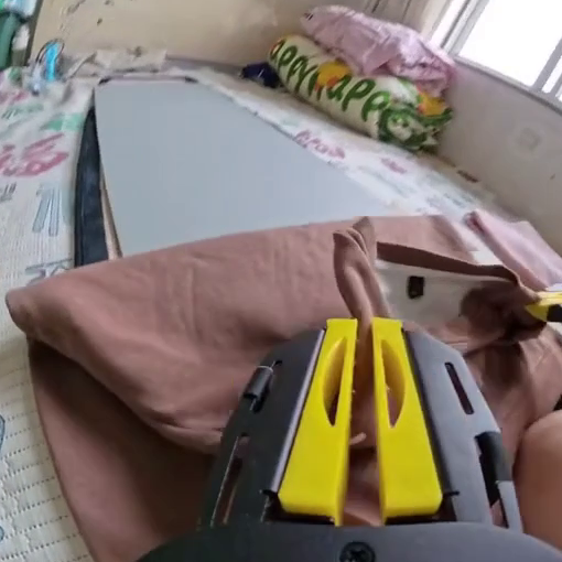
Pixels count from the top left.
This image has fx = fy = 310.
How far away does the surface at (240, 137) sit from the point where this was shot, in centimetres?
89.4 cm.
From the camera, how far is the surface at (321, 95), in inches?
71.5 in.
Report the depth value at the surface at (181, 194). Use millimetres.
564 mm.
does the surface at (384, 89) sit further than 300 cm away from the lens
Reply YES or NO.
NO.
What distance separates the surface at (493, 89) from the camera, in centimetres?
155.6 cm.
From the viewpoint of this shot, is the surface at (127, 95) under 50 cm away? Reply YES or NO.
NO.
